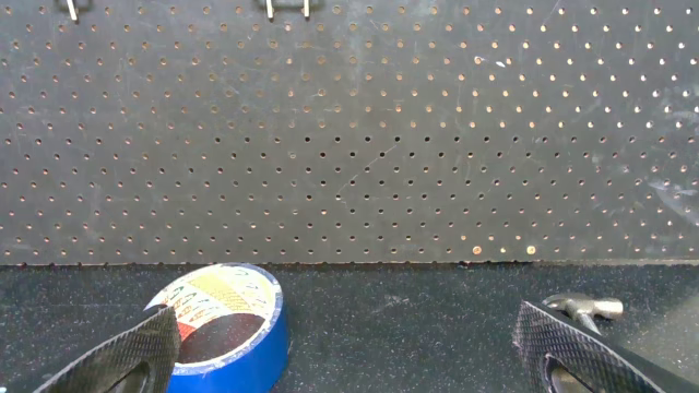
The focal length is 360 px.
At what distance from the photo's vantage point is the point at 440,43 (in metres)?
0.281

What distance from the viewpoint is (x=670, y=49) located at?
28.1 centimetres

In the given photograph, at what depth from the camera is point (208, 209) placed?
32.5 centimetres

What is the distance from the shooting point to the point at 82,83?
0.295 metres

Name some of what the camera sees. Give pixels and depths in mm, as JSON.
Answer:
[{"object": "hammer", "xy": [584, 309], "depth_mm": 272}, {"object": "tape roll", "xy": [235, 318], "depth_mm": 274}]

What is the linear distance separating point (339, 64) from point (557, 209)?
0.230 meters

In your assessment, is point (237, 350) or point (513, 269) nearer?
point (237, 350)

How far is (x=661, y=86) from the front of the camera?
11.36 inches

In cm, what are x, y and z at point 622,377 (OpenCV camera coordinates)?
(4.9, 3.2, 6.4)

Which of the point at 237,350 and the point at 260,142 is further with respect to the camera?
the point at 260,142

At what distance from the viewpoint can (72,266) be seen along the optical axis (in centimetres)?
33.7

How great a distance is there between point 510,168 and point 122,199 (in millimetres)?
347

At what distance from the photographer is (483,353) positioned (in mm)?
255

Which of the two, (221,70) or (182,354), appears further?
(221,70)

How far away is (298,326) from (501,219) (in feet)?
0.656

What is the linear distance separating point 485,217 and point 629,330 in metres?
0.134

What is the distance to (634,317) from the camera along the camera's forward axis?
28.2 cm

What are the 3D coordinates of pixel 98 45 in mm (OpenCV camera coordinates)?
(-201, -125, 286)
